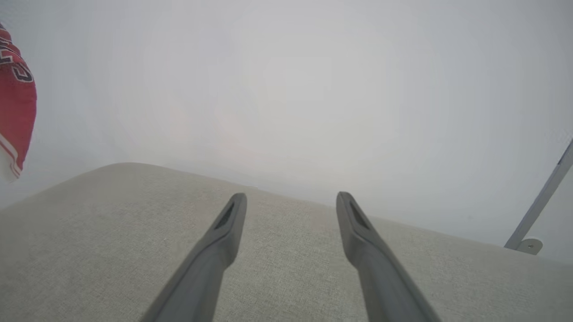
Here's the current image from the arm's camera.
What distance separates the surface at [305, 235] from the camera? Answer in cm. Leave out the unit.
34.0

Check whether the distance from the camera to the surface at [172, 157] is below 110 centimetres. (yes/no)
yes

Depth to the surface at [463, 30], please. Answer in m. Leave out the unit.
0.350

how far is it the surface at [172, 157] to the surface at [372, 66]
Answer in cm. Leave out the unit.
61.8

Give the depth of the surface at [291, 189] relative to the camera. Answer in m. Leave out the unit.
0.591

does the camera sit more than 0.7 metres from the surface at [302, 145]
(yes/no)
no

